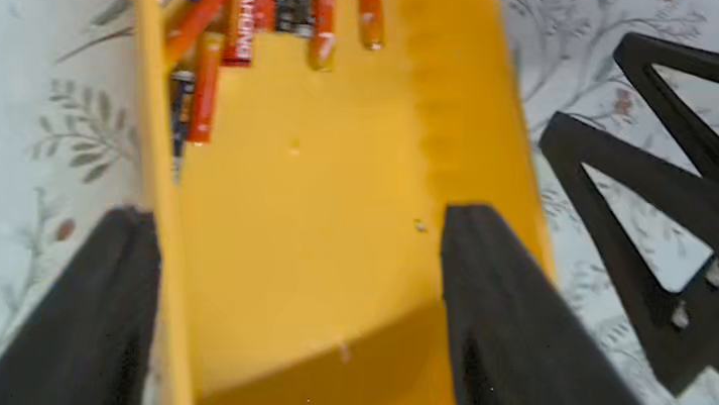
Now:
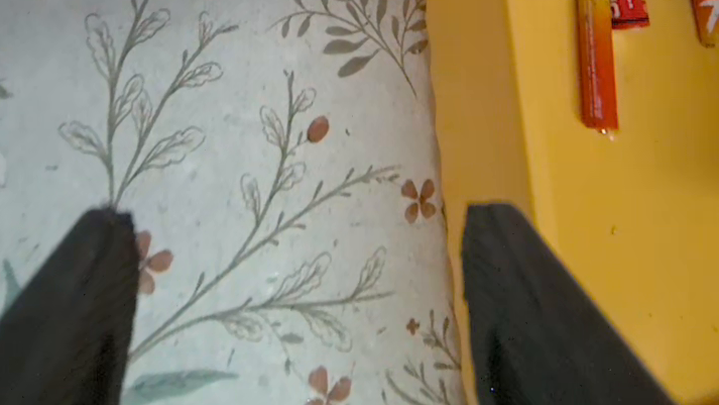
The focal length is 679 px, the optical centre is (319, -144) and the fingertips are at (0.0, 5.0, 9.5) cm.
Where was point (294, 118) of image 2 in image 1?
[45, 224]
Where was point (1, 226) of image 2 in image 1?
out of view
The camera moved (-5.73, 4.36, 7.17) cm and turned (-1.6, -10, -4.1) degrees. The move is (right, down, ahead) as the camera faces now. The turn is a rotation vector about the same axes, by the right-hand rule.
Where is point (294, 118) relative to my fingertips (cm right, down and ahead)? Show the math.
Match in image 1: (45, 224)
Lens distortion: small
With the camera's turn undone = (45, 224) rotated by (1.6, 10, 4.1) degrees = (155, 166)
Disparity in x = 155 - 294 = -139 px
Pixels from centre = 155 - 319 = -164 px
Depth = (focal length * move right - pixels from centre * move ahead) / disparity = (679 * (-5.73) - (-164) * 7.17) / (-139) = (-3890.67 - (-1175.88)) / (-139) = -2714.79 / (-139) = 19.5 cm
Right of the camera ~ -0.7 cm
Down from the camera ~ 7.1 cm
Offset = (right, down, depth) - fingertips = (-0.7, 7.1, 19.5) - (0.0, 5.0, 9.5) = (-0.7, 2.1, 10.0) cm
Between the fingers? no
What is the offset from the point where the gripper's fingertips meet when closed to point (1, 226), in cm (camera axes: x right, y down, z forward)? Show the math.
Match in image 1: out of view, so can't triangulate
Depth by eye ~ 17.0 cm
Right of the camera ~ -7.9 cm
Down from the camera ~ 8.7 cm
Offset = (right, down, depth) - fingertips = (-7.9, 8.7, 17.0) - (0.0, 5.0, 9.5) = (-7.9, 3.7, 7.5) cm
Between the fingers? no
